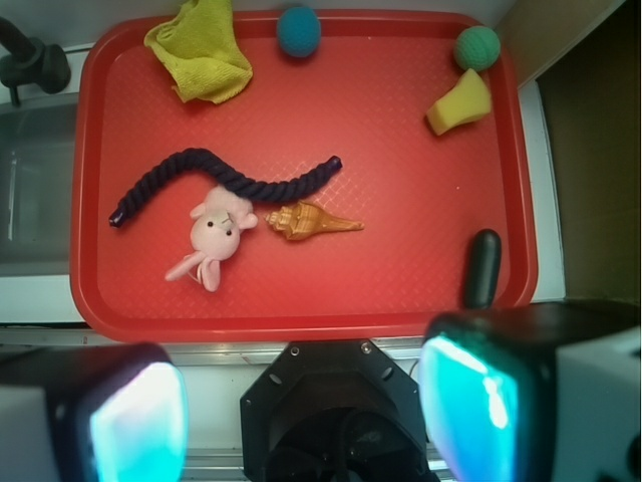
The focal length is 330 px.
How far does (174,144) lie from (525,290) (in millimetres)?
356

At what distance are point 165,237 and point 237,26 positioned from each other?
0.213 m

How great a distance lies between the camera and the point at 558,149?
31.3 centimetres

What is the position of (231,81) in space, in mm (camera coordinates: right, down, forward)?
(-68, -151, 301)

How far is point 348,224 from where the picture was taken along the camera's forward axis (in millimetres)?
301

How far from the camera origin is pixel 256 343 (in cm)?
29.6

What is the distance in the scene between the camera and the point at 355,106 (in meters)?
0.317

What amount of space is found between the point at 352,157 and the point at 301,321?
159mm

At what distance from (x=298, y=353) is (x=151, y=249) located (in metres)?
0.163

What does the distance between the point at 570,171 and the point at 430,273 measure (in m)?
0.171

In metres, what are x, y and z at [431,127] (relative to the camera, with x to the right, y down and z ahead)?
(0.119, -0.111, 0.305)

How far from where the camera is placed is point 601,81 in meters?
0.251

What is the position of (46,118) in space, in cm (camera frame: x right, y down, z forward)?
(-26.1, -12.8, 31.1)

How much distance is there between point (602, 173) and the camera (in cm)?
26.6

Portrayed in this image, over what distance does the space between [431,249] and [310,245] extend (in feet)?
0.373

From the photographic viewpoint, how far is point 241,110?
1.029 feet

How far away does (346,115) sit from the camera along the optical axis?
316 mm

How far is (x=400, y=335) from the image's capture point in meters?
0.288
